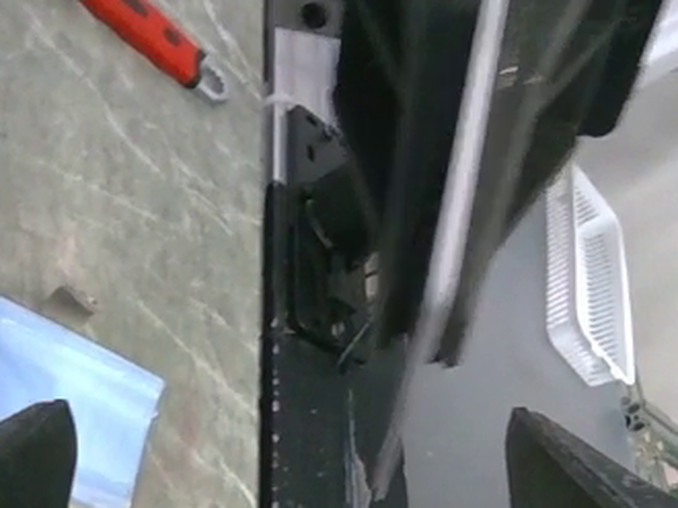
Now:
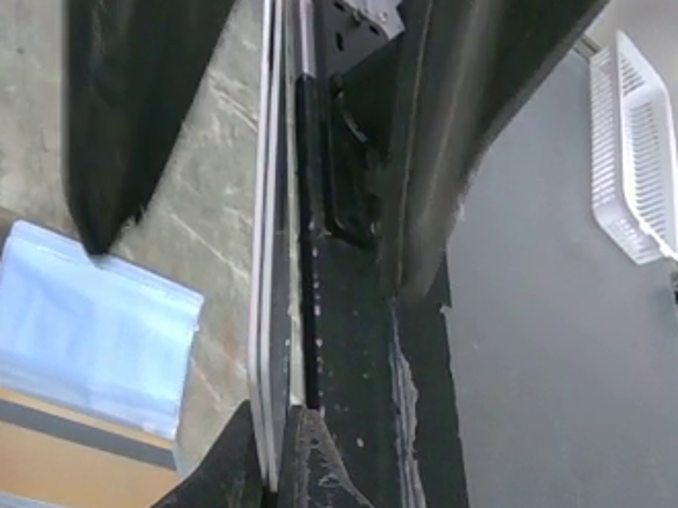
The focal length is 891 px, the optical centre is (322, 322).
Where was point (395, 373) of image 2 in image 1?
[349, 473]
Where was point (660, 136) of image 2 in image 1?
[612, 266]
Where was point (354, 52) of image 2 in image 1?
[324, 163]
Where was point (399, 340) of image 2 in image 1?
[355, 440]
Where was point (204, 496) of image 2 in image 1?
on the gripper
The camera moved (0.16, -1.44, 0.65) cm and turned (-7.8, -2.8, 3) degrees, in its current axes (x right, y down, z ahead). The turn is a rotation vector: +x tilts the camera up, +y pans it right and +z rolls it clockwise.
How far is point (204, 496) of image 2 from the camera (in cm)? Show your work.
Match in image 1: it moves with the camera, so can't triangulate
Depth ≈ 10.0 cm
